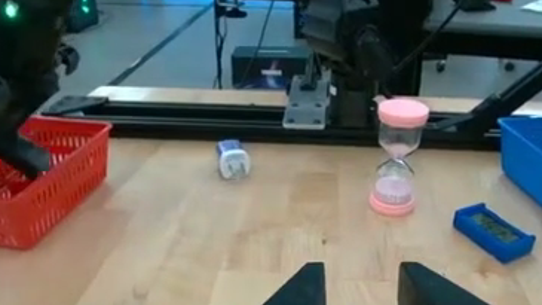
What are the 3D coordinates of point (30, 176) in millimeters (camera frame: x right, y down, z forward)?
(-215, 22, 451)

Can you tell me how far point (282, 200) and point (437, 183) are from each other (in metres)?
0.161

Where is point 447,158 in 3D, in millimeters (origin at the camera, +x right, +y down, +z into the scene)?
(200, 7, 530)

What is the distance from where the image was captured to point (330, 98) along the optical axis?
22.98 inches

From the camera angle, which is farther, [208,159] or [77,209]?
[208,159]

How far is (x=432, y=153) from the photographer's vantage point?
1.781ft

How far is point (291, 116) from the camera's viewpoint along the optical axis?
59.1cm

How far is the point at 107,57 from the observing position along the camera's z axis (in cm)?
383.8

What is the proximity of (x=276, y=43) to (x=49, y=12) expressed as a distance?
317.6 centimetres

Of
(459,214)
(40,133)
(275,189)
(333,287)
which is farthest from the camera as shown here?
(40,133)

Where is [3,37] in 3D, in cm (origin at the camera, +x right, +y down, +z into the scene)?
(-19.3, -8.2, 37.4)

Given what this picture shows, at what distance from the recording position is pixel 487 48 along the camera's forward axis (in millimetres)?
840

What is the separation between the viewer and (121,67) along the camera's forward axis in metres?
3.600

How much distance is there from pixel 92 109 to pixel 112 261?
299mm

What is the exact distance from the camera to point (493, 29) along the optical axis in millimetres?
821

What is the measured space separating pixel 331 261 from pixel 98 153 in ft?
0.828

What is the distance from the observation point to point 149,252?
40.0cm

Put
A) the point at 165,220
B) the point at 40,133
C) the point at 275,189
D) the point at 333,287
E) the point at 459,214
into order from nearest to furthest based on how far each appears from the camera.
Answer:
the point at 333,287, the point at 459,214, the point at 165,220, the point at 275,189, the point at 40,133

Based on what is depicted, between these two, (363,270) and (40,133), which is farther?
(40,133)

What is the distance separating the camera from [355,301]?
1.104 feet

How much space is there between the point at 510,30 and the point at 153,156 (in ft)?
2.097

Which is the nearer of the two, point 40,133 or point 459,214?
point 459,214

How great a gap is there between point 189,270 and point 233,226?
6.4 cm
